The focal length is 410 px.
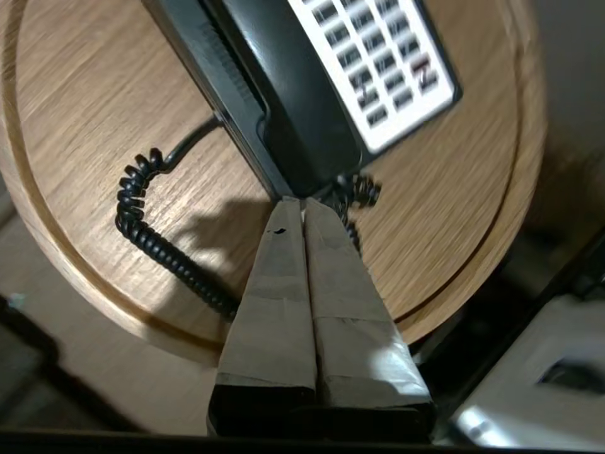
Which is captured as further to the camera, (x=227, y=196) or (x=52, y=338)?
(x=52, y=338)

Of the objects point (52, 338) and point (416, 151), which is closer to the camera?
point (416, 151)

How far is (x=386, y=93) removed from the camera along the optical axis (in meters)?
0.267

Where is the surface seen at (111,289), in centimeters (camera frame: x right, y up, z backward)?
(-13.3, -4.4, -27.2)

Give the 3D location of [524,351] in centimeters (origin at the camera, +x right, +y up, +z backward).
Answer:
(25.1, -14.2, -48.4)

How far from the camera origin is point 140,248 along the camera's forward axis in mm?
270

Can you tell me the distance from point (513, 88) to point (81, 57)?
0.335 metres

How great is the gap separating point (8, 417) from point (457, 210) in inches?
25.24

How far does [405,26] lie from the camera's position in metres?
0.260

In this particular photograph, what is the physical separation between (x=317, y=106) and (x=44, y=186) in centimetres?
19.5

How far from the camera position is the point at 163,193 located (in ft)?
0.936

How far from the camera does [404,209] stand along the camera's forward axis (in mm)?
330

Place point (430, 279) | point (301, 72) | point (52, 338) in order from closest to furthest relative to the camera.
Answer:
1. point (301, 72)
2. point (430, 279)
3. point (52, 338)

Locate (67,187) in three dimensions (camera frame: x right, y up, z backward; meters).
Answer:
(-0.164, 0.028, -0.271)

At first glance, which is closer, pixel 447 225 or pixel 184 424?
pixel 447 225

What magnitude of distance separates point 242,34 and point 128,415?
0.833 metres

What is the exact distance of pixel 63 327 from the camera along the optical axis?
798mm

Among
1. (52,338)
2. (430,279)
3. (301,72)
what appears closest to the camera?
(301,72)

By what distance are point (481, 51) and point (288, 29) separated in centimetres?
18.9

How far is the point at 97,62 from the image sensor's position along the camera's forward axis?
0.276m

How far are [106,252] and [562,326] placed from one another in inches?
18.65

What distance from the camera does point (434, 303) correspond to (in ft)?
1.056

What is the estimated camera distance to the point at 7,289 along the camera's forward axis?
2.560ft
